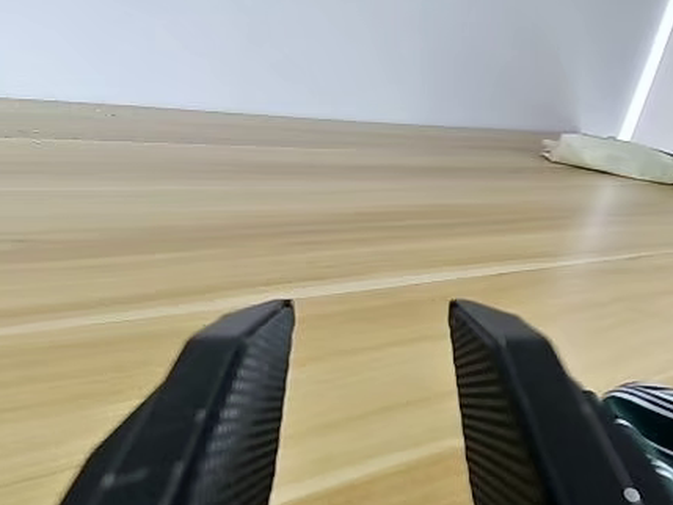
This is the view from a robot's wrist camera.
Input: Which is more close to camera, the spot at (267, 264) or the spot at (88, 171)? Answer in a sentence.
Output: Comparing how far the spot at (267, 264) and the spot at (88, 171) are from the camera, the nearer is the spot at (267, 264).
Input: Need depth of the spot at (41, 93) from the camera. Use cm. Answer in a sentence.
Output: The z-distance from the camera to the spot at (41, 93) is 52.5 centimetres.
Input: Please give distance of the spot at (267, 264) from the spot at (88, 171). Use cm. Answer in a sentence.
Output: The distance of the spot at (267, 264) from the spot at (88, 171) is about 19.6 centimetres.
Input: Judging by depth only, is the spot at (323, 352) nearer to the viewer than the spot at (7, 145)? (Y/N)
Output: Y
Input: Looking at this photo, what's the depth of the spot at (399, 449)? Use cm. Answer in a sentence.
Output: The range from the camera to the spot at (399, 449) is 17.3 centimetres.
